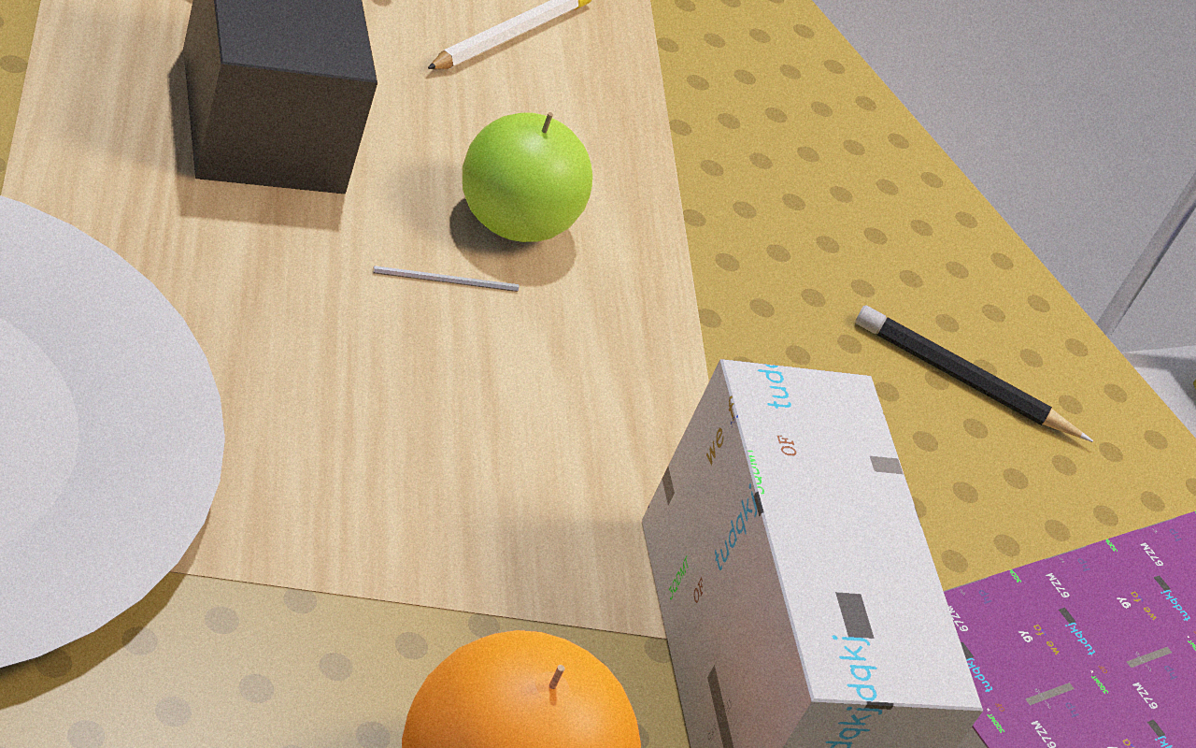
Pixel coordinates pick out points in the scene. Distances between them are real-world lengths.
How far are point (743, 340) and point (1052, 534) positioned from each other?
0.541ft

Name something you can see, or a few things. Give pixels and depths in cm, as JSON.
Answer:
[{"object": "box", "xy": [802, 573], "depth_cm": 71.5}]

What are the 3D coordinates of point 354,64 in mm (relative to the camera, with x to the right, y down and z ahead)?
(-106, -135, 894)

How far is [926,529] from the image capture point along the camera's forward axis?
2.941 feet

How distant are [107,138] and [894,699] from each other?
445mm

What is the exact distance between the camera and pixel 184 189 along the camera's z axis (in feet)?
2.97

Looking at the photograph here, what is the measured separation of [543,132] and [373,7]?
0.17 m

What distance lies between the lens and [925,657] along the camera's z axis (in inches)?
27.73

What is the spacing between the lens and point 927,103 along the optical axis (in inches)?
106.45

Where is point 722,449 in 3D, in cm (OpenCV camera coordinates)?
(4.7, 2.8, 77.1)

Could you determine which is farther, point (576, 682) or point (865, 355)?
point (865, 355)

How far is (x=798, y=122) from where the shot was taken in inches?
42.86

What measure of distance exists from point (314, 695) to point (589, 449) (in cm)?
18.3

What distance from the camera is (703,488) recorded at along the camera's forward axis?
0.79 metres

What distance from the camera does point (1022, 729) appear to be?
79.2 cm

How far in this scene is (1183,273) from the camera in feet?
8.55

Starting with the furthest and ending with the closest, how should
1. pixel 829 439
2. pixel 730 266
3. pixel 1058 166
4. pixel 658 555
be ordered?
pixel 1058 166, pixel 730 266, pixel 658 555, pixel 829 439

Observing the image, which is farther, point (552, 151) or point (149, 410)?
point (552, 151)
